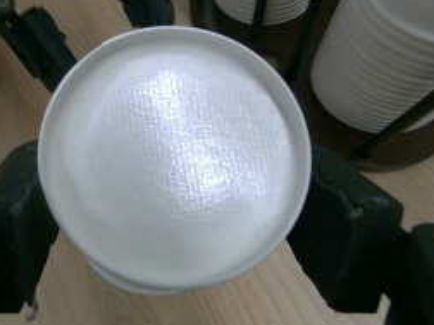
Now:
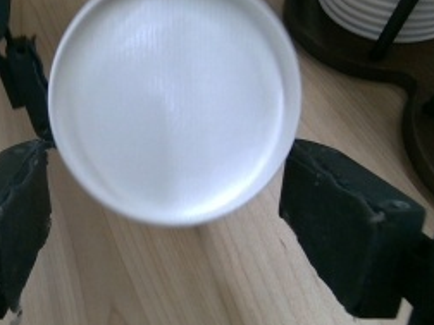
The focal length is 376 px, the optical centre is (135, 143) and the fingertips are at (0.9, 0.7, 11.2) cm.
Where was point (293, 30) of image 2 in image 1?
[197, 19]
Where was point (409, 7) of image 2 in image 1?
out of view
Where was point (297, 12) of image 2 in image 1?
[198, 5]
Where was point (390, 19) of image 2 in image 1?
[255, 7]
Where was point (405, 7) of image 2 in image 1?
out of view
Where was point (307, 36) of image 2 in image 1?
[206, 24]
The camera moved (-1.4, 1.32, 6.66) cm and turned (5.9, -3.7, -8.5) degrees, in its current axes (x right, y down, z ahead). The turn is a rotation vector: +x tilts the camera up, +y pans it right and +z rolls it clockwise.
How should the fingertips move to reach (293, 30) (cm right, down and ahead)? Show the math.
In image 1: (197, 19)
Lens distortion: small
Without the rotation = (197, 19) rotated by (-5.9, 3.7, 8.5) degrees = (235, 71)
Disparity in x = 235 - 293 = -58 px
Pixels from centre = 235 - 135 = 100 px
Depth = (focal length · move right - pixels from centre · move ahead) / disparity = (376 · (-1.4) - 100 · 6.66) / (-58) = (-526.4 - 666) / (-58) = -1192.4 / (-58) = 20.6 cm
Right of the camera ≈ 8.7 cm
Down from the camera ≈ -6.3 cm
From the fingertips = (right, down, depth) - fingertips = (8.7, -6.3, 20.6) - (0.9, 0.7, 11.2) = (7.8, -7.0, 9.4) cm
Is that point where the fingertips would close? no
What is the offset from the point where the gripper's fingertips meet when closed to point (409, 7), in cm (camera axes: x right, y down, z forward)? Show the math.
In image 1: out of view, so can't triangulate
Depth ≈ 15.8 cm
Right of the camera = (x - centre x) · depth / focal length = (409 - 135) · 15.8 / 376 = 11.5 cm
Down from the camera = (y - centre y) · depth / focal length = (7 - 143) · 15.8 / 376 = -5.7 cm
From the fingertips = (right, down, depth) - fingertips = (11.5, -5.7, 15.8) - (0.9, 0.7, 11.2) = (10.6, -6.4, 4.6) cm
Is that point where the fingertips would close? no
